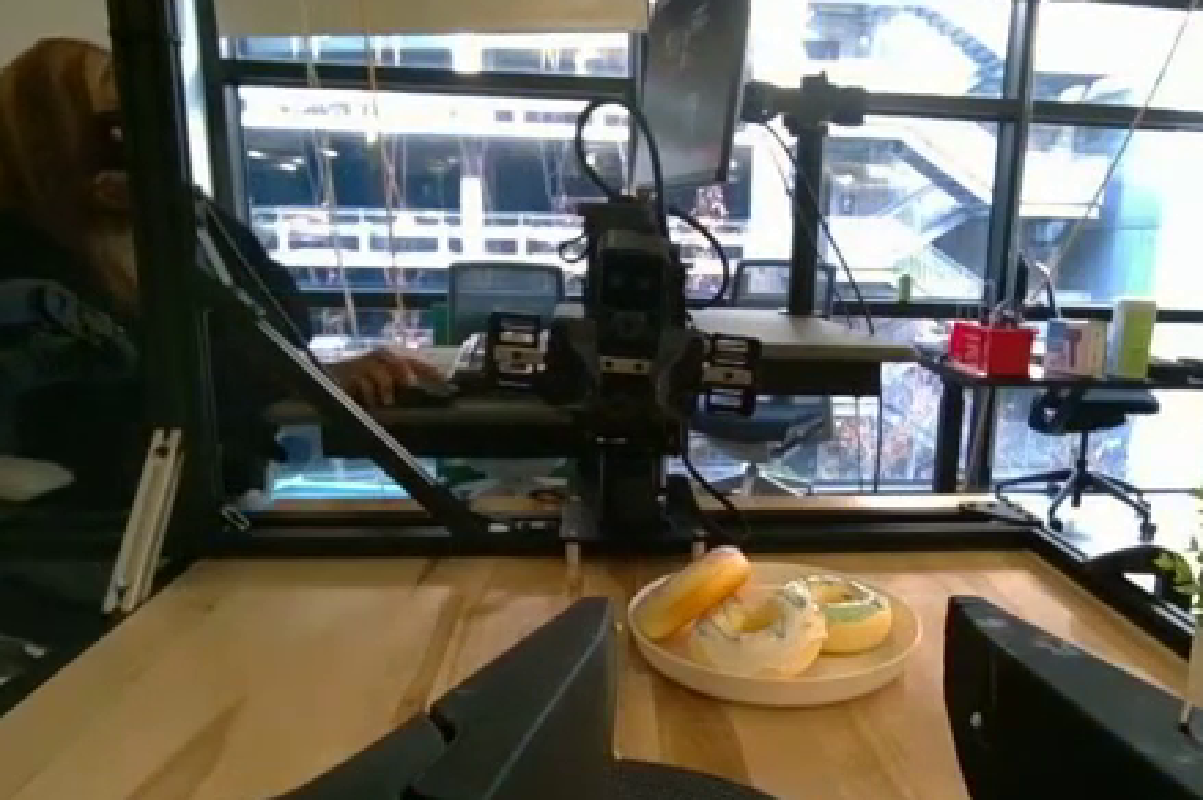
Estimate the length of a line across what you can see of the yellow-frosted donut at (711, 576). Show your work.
Real size ≈ 8.1 cm
Opposite edges: (636, 629), (743, 558)
Size in pixels = √((743 - 636)² + (629 - 558)²) = 128 px
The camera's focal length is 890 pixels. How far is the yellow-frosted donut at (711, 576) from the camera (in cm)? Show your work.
Depth = focal length × real size / size in pixels = 890 × 8.1 / 128 = 56.3 cm
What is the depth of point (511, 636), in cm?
59.8
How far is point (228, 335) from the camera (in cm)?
71.0
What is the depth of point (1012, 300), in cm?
349.4
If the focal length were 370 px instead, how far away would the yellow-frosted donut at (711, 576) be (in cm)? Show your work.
Depth = focal length × real size / size in pixels = 370 × 8.1 / 128 = 23.4 cm
